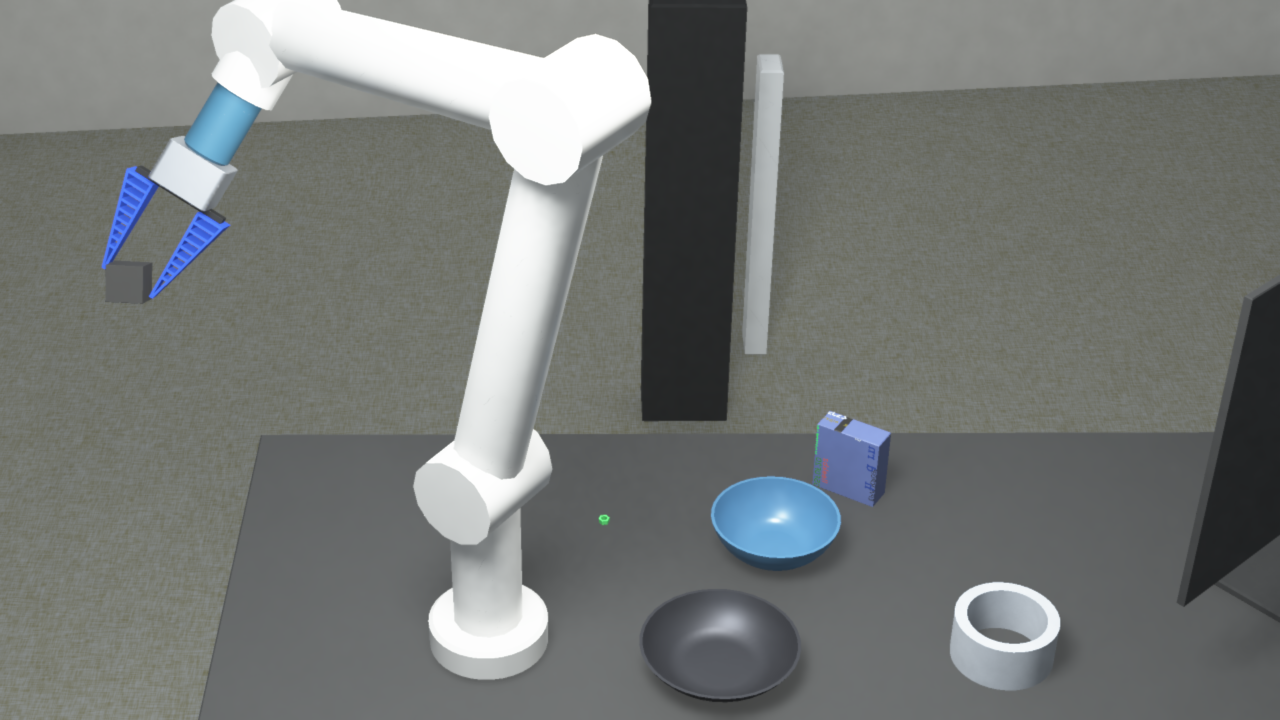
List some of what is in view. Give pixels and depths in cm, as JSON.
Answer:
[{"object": "box", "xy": [851, 458], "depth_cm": 206.9}, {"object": "bowl", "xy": [720, 644], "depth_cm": 190.1}]

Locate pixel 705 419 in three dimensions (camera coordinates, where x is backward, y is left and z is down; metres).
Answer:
(-3.528, -0.116, 0.105)

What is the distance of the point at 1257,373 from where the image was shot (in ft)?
5.568

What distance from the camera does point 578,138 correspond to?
1.471m

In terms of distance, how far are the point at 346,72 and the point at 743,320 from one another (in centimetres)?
204.2

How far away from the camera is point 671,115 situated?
10.459 feet

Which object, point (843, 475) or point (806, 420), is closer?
point (843, 475)

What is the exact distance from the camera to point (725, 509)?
2.033 meters

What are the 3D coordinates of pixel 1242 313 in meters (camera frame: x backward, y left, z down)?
(-1.638, -0.496, -0.038)

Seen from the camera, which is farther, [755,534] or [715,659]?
[755,534]

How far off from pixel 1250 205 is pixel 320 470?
268.5 centimetres

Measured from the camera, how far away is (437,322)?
378.6 cm

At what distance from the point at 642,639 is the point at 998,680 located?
13.16 inches

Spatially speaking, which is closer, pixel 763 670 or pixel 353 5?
pixel 763 670

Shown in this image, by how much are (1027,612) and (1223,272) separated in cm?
226.0

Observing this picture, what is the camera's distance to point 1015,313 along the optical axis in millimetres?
3844

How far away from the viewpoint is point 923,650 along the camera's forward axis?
6.250 ft

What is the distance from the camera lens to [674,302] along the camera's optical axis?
3.388 m
